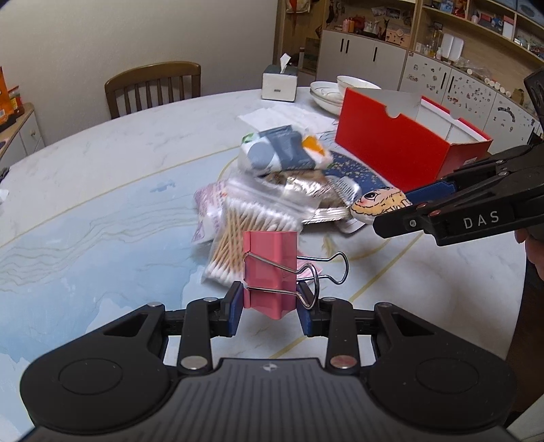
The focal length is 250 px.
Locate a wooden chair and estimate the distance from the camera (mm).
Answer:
(153, 73), 912 mm

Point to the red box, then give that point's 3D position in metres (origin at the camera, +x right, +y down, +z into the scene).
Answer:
(400, 146), at (0.191, -0.117, 0.323)

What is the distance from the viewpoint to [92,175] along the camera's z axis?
0.327 meters

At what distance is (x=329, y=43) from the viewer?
2069 mm

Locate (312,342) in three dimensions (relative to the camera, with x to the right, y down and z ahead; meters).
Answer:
(0.035, 0.094, 0.189)

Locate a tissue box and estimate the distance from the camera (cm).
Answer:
(281, 81), 55.3 cm

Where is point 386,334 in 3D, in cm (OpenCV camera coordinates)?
(3.9, 3.6, 7.3)

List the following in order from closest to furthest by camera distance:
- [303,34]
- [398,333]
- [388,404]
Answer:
1. [388,404]
2. [398,333]
3. [303,34]

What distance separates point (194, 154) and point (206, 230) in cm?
20.1

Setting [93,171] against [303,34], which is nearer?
[93,171]

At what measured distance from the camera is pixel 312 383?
0.052 meters

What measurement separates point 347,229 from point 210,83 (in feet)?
4.010

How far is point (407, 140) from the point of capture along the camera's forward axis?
0.309 metres

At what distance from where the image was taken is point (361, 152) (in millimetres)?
398

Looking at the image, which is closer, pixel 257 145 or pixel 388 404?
pixel 388 404

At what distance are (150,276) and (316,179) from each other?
0.199 meters

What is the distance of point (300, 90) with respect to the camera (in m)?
0.676

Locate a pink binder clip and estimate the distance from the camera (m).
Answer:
(270, 268), 0.139 m

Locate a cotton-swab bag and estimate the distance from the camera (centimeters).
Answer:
(231, 244), 20.7 centimeters

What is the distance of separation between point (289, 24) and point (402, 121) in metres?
3.142

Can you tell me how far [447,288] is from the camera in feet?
0.758

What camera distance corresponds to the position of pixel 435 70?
1402 mm
